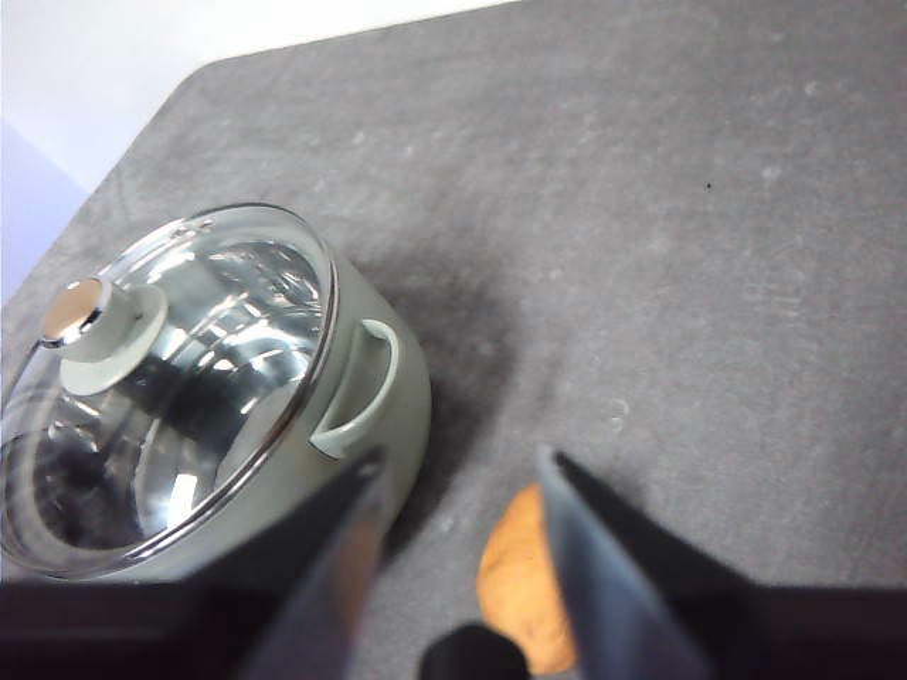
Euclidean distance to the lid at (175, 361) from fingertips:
37.0 centimetres
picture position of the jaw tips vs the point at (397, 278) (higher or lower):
lower
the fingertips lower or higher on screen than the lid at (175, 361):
lower
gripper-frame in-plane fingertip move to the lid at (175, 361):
20.0 centimetres left, 10.4 centimetres down
